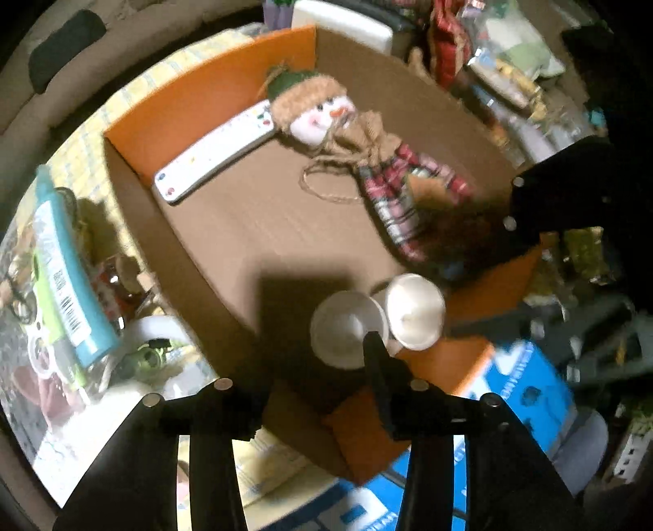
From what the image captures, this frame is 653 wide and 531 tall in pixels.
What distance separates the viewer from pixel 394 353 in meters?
0.197

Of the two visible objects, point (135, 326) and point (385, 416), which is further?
point (135, 326)

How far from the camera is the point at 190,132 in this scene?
19.6 cm

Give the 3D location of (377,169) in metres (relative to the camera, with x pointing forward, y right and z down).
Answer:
(0.204, 0.049, -0.089)

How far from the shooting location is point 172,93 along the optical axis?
146 millimetres

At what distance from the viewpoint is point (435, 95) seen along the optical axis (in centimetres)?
16.4

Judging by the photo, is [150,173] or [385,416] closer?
[385,416]

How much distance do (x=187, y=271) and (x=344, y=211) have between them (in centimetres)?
14.2

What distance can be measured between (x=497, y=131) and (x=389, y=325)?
0.271m

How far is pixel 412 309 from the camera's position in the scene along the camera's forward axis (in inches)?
6.55

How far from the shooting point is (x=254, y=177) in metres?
0.221

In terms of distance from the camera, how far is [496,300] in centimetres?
14.1

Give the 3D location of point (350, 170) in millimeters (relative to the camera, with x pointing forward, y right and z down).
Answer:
(233, 29, -99)

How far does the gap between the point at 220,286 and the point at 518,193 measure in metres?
0.223

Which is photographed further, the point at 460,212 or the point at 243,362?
the point at 460,212

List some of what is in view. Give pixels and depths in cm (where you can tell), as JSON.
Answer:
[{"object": "snowman doll", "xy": [326, 110], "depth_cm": 19.5}, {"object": "orange cardboard box", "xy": [212, 82], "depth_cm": 16.5}, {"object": "teal tube", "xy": [65, 266]}, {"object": "white remote", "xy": [212, 163], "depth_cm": 20.2}]

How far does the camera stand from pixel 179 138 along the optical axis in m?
0.191

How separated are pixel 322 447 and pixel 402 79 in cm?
29.2
